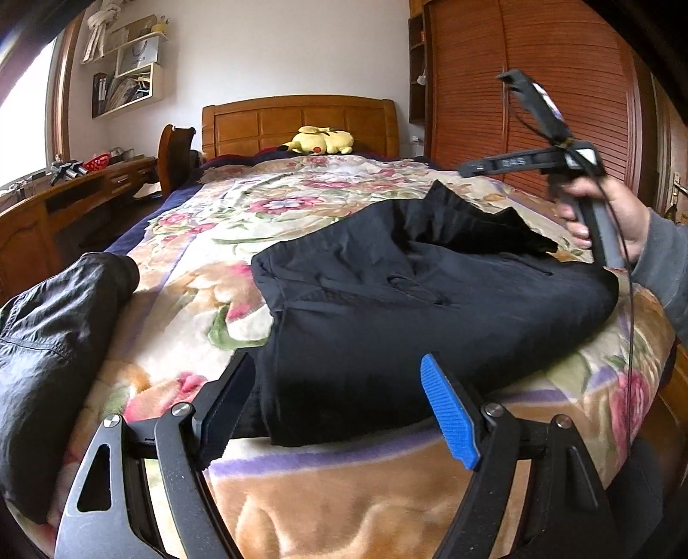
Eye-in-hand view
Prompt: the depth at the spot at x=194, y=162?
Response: I'd say 140.4 cm.

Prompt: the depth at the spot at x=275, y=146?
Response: I'd say 160.5 cm.

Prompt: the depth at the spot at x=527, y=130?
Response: I'd say 80.7 cm.

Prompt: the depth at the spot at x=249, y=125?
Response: I'd say 150.9 cm.

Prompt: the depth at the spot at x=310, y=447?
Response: I'd say 14.0 cm.

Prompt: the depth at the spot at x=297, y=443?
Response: I'd say 12.8 cm.

